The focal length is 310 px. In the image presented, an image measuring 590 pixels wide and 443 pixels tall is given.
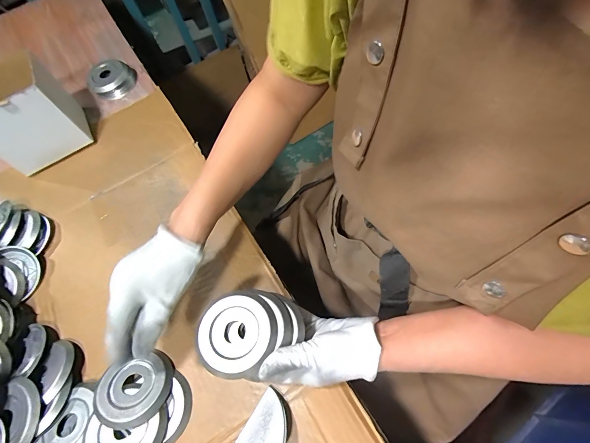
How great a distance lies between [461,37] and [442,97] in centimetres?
3.1

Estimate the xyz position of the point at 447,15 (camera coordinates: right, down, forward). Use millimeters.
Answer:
(83, -112, 167)

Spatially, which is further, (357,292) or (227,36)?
(227,36)

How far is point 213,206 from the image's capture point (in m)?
0.34

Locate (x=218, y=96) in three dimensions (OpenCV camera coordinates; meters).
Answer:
(-0.331, -0.539, 1.329)

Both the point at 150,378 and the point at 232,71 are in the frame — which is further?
the point at 232,71

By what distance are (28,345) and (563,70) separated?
587mm

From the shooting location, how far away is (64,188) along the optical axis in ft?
1.80

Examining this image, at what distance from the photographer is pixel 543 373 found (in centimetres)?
26.7

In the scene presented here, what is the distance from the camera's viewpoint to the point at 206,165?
354 mm

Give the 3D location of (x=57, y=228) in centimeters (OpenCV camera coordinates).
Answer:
(-38.8, 1.1, 50.2)

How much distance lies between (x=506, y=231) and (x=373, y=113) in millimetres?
126

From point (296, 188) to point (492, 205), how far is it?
0.41 meters

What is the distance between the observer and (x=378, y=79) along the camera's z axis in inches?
8.98

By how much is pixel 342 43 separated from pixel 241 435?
0.41 m

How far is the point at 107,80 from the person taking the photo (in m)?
0.62

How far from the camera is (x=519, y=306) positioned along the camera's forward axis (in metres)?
0.23

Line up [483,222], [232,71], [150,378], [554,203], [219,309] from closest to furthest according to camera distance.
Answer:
[554,203] → [483,222] → [219,309] → [150,378] → [232,71]

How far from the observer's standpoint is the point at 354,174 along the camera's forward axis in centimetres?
28.2

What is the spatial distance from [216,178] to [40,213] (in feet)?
1.26

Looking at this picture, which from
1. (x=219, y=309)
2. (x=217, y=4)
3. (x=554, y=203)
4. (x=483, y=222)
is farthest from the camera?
(x=217, y=4)

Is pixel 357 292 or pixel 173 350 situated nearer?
pixel 173 350

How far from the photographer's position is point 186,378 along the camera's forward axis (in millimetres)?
372
